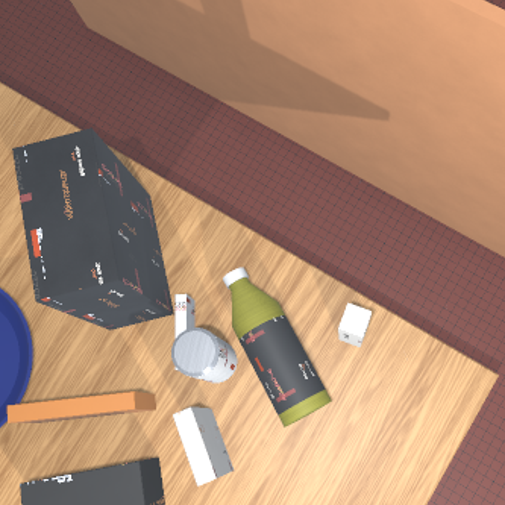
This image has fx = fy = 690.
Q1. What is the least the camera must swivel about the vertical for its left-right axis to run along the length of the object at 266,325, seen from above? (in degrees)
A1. 62

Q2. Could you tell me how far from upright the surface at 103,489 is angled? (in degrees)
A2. 90

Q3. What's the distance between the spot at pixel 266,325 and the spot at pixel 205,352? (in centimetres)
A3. 9.8

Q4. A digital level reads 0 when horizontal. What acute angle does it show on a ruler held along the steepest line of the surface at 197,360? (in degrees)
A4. 0

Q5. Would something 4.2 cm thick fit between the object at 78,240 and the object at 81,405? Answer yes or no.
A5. yes

